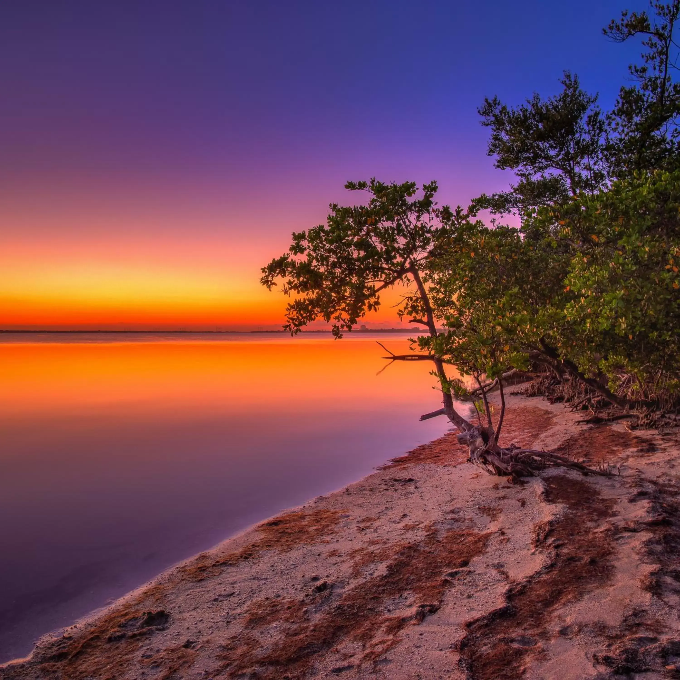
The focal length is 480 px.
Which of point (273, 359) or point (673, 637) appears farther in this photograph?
point (273, 359)

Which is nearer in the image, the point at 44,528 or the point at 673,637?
the point at 673,637

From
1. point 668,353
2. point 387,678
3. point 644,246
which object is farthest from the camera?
point 668,353

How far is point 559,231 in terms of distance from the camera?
8445mm

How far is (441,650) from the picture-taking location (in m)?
4.45

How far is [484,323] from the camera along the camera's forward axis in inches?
331

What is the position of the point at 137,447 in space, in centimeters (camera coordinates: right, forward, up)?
(-685, 1611, -362)

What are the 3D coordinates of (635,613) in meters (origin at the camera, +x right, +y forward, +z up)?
(2.86, 4.61, -2.64)

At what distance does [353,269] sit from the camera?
10.4 metres

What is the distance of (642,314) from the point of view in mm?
6574

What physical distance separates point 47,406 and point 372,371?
2419cm

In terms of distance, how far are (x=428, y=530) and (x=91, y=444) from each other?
1346cm

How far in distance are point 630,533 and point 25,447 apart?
57.4 ft

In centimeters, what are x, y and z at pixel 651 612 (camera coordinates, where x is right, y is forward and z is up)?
(300, 459, -263)

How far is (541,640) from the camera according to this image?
14.4 feet

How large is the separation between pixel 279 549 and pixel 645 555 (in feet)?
16.9

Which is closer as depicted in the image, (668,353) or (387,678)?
(387,678)

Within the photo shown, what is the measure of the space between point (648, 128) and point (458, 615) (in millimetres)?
13763

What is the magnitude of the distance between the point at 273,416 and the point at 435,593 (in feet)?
54.8

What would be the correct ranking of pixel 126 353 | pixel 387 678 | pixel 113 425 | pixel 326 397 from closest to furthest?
1. pixel 387 678
2. pixel 113 425
3. pixel 326 397
4. pixel 126 353

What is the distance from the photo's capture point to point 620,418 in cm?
1365

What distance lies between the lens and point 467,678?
4.02 m

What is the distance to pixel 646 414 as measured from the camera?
12.6m
